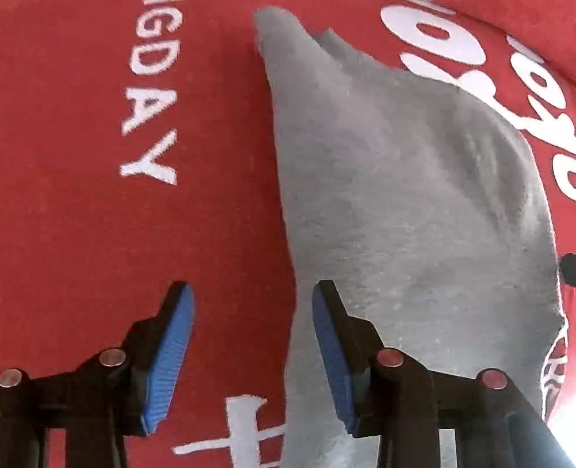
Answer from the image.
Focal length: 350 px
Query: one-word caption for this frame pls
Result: Fabric
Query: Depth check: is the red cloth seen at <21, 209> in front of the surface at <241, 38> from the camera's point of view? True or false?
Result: true
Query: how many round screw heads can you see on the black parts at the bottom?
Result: There are four round screw heads visible.
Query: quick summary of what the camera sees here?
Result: A crumpled piece of grey fabric lies on a red cloth with white lettering, with black gripper parts along the bottom of the view.
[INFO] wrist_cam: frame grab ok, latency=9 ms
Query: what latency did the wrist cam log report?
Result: The log reported a latency of 9 ms.
